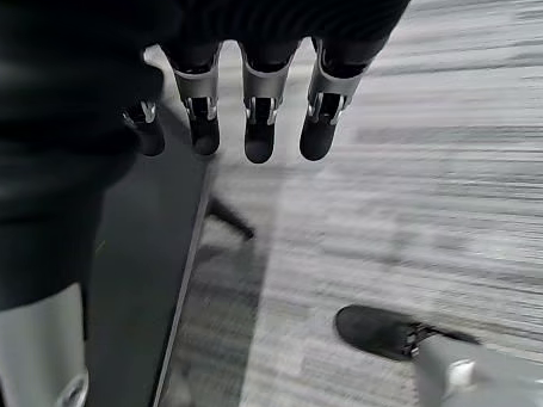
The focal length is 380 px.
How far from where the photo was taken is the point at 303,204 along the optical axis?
2.238 feet

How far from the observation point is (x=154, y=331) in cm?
37.4

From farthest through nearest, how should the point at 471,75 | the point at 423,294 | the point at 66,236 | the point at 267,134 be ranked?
1. the point at 471,75
2. the point at 423,294
3. the point at 267,134
4. the point at 66,236

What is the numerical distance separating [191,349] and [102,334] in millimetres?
388

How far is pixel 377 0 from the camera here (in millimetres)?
78

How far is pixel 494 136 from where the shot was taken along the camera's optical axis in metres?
0.63

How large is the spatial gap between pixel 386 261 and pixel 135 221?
417 millimetres

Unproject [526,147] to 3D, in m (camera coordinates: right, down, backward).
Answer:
(0.369, -0.079, -0.607)

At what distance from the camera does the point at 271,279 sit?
655mm

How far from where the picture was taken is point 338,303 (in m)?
0.61

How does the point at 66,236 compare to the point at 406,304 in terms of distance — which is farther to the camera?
the point at 406,304

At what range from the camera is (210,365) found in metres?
0.64

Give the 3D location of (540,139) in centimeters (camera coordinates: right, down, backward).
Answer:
(38.6, -9.0, -60.6)

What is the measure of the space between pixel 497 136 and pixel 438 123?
0.274 ft

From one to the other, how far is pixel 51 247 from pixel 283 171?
0.66 m

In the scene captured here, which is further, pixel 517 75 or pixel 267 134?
pixel 517 75

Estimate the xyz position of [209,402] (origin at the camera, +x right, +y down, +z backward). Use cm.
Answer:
(-10.7, 34.6, -61.9)

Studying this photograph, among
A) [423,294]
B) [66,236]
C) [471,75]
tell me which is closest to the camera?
[66,236]

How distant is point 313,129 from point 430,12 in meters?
0.69

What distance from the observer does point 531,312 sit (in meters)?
0.54

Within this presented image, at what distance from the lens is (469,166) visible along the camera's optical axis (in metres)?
0.62

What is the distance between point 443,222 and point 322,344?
262mm
